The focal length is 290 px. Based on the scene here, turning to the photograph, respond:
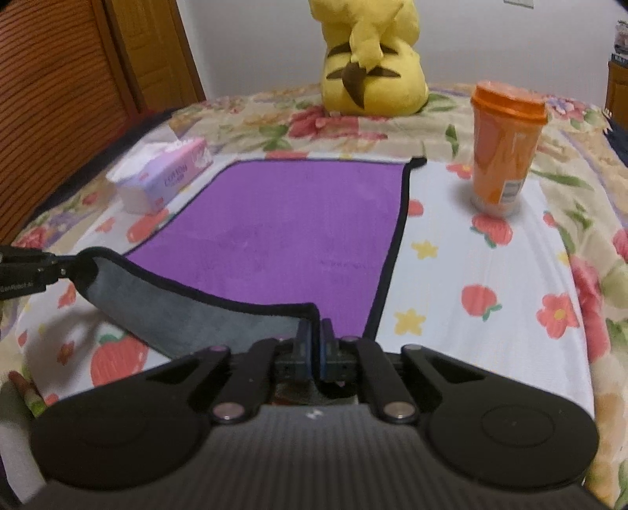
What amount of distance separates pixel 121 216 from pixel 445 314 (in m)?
0.489

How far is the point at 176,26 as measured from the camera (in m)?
1.238

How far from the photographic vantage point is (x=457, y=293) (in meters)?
0.214

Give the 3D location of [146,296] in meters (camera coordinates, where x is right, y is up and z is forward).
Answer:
(-0.142, -0.033, 0.213)

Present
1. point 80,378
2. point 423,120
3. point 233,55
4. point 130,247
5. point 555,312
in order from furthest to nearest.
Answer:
point 233,55
point 423,120
point 130,247
point 80,378
point 555,312

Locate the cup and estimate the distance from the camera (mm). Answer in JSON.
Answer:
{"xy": [502, 157], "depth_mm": 220}

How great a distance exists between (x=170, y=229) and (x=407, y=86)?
511mm

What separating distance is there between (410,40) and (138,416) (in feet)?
2.370

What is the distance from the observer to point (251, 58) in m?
1.432

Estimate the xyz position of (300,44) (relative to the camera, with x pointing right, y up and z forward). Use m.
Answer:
(-0.086, 1.191, 1.299)

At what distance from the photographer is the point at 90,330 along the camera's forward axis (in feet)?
0.796

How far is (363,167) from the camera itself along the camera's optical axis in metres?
0.367

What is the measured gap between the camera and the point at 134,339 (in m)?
0.229

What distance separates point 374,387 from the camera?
66 millimetres

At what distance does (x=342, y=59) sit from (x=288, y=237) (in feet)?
1.457

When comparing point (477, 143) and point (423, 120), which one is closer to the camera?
point (477, 143)

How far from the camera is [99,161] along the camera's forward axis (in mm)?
620
